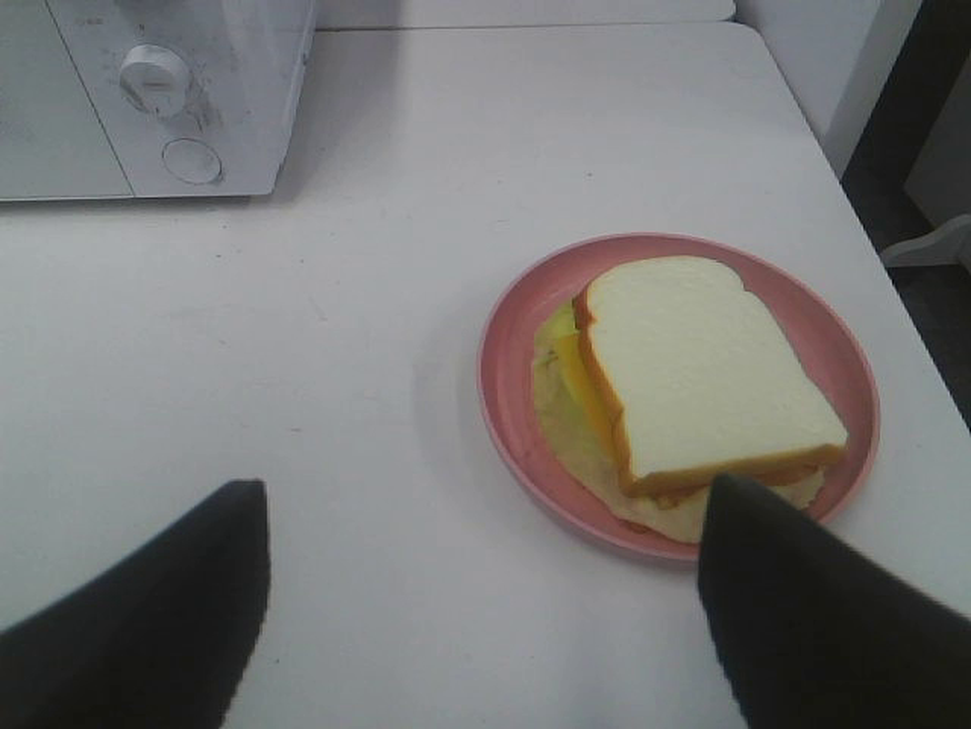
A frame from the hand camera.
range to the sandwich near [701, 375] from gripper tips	0.276 metres
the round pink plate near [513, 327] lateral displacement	0.023 metres right
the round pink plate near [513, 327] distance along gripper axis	0.309 metres
